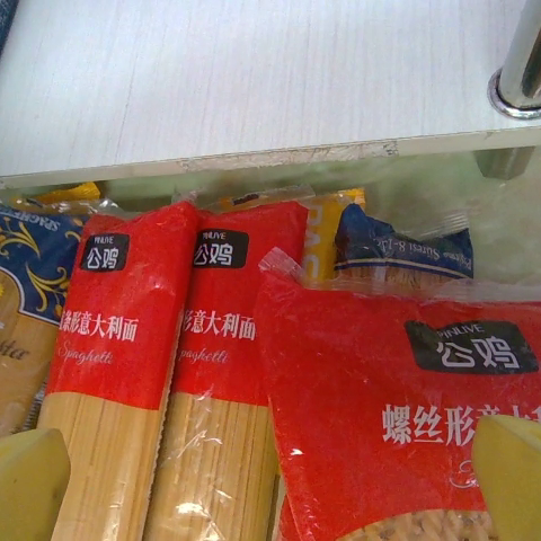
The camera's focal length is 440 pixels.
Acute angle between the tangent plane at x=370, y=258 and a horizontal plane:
13 degrees
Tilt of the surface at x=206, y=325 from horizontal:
6 degrees
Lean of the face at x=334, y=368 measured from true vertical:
78 degrees
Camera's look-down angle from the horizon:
66 degrees
